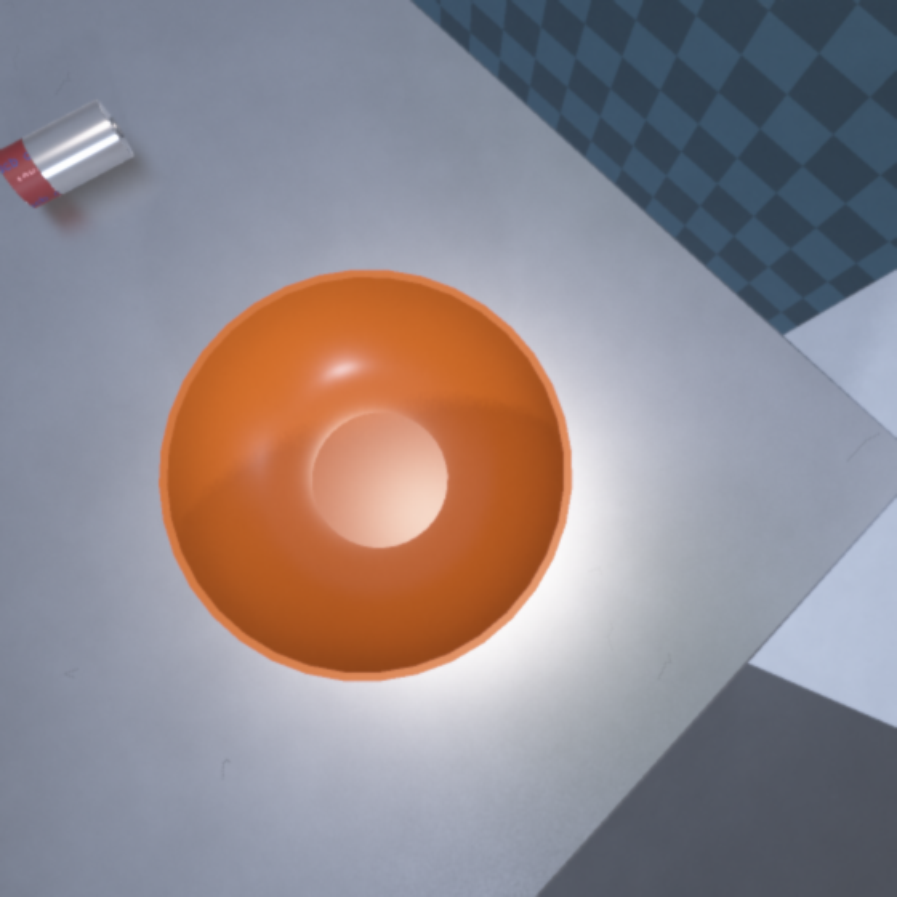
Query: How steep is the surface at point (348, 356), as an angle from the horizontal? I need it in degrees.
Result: 46°.
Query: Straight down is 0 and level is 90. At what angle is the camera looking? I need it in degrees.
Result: 7°.
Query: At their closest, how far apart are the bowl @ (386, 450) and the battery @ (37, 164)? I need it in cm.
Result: 12cm.
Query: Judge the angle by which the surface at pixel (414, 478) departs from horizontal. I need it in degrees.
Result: 0°.
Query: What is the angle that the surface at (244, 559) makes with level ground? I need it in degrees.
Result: 58°.
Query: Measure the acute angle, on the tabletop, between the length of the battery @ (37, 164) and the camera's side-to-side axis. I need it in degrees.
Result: 30°.
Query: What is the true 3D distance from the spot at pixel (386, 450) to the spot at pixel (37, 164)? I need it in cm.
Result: 19cm.
